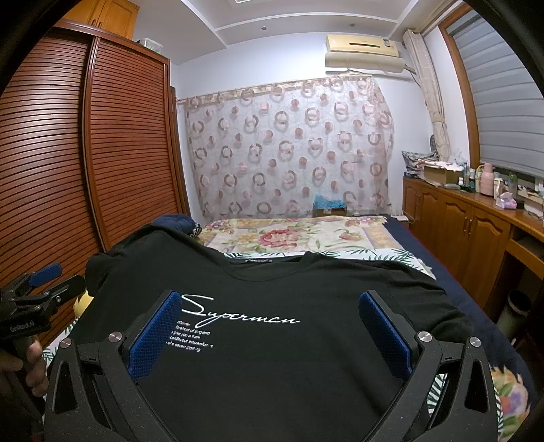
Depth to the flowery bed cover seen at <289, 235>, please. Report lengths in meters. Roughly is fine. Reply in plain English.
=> The flowery bed cover seen at <289, 235> appears at a camera distance of 1.3 m.
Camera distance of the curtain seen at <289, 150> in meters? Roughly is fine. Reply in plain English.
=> The depth of the curtain seen at <289, 150> is 2.0 m.
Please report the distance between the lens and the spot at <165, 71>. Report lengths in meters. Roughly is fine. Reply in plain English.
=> The camera sees the spot at <165, 71> at a depth of 1.0 m.
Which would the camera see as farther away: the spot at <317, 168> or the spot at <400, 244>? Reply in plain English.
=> Comparing the spot at <317, 168> with the spot at <400, 244>, the object at greater depth is the spot at <317, 168>.
